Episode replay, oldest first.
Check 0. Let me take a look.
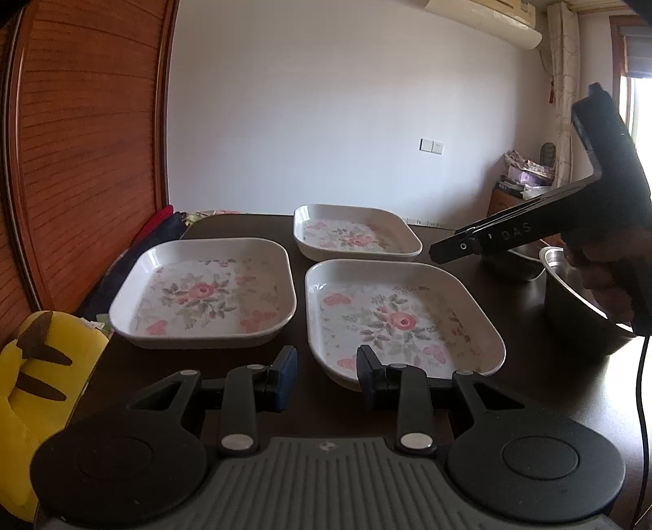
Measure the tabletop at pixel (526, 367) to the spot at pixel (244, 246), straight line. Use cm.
28.0
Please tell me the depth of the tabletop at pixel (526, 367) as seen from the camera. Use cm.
19.9
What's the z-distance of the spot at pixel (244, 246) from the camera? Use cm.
29.0
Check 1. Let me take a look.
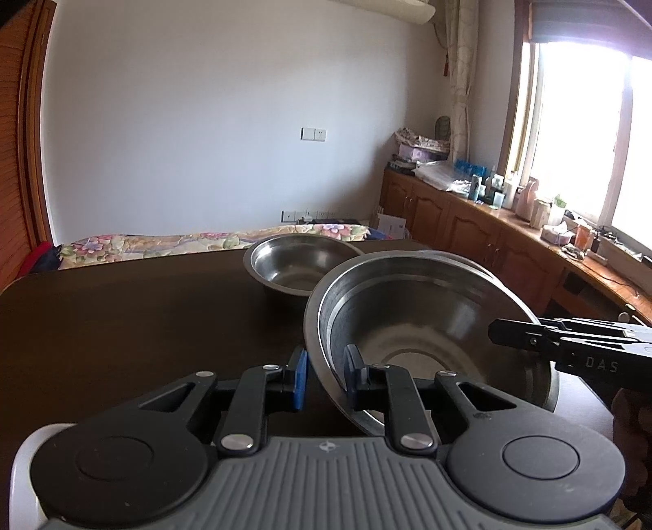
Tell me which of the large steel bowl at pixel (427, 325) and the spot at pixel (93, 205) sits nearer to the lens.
large steel bowl at pixel (427, 325)
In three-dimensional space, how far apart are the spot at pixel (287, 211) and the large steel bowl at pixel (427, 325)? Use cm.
193.9
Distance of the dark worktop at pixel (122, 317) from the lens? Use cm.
23.9
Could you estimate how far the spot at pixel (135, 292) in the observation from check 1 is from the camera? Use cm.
27.5
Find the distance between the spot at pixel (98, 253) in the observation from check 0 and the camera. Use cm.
66.2
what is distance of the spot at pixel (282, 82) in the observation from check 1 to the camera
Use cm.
157.4
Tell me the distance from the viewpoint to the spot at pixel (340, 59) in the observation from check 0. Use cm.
154.2
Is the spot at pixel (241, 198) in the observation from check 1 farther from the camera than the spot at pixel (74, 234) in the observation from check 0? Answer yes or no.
Yes
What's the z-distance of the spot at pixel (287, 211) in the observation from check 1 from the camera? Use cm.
204.6
